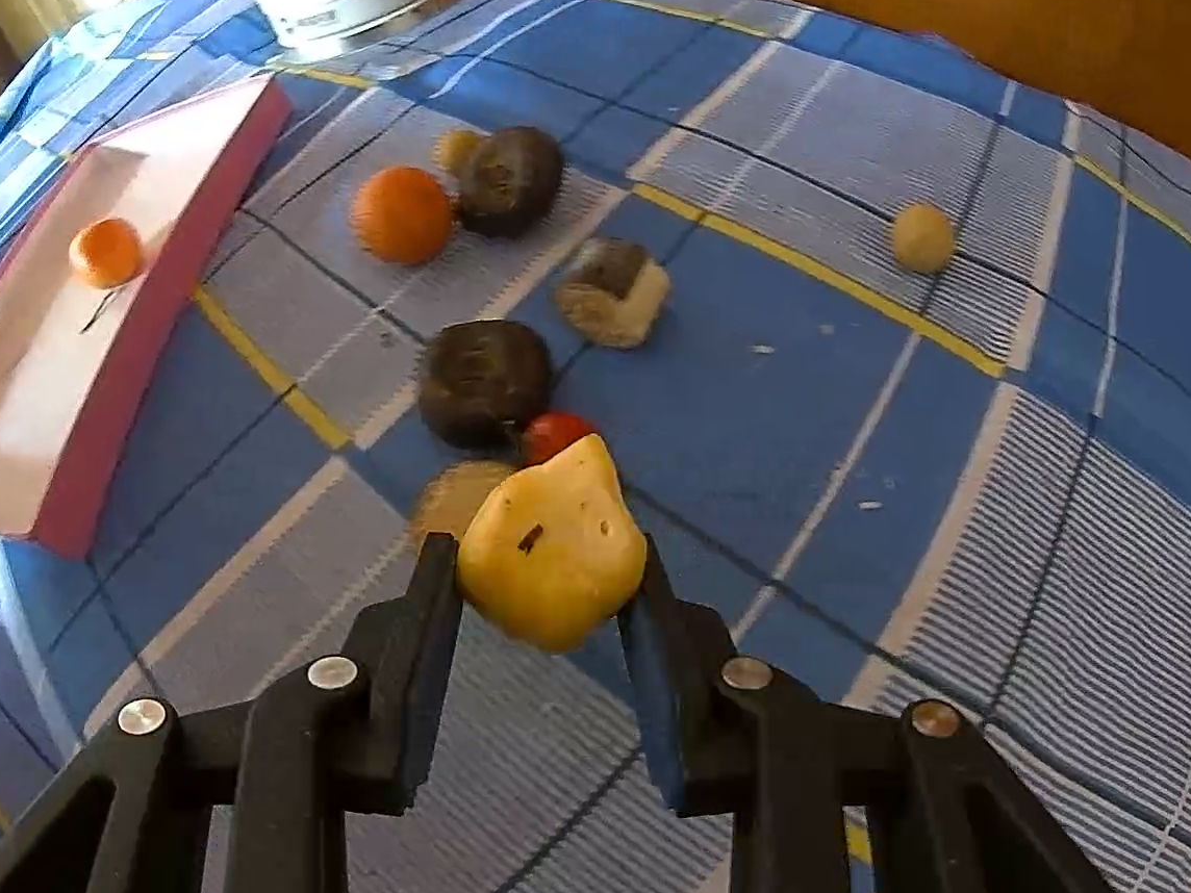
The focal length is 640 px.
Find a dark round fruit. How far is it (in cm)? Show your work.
Position in the image: (484, 383)
Edge pixels: (421, 384), (550, 384)
Size in pixels = 550 - 421 = 129 px
Real size ≈ 3.9 cm
Distance from the camera = focal length * real size / size in pixels = 640 * 3.9 / 129 = 19.3 cm
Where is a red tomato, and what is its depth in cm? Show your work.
Position in the image: (541, 431)
Edge pixels: (522, 449), (580, 416)
Size in pixels = sqrt((580 - 522)^2 + (449 - 416)^2) = 67 px
Real size ≈ 1.9 cm
Distance from the camera = focal length * real size / size in pixels = 640 * 1.9 / 67 = 18.1 cm
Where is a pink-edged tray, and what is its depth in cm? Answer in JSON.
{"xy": [16, 444], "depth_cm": 24.3}
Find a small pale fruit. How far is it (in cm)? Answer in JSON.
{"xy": [923, 237], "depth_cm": 19.7}
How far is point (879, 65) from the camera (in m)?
0.28
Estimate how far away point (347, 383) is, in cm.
22.4
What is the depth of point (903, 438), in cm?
17.6
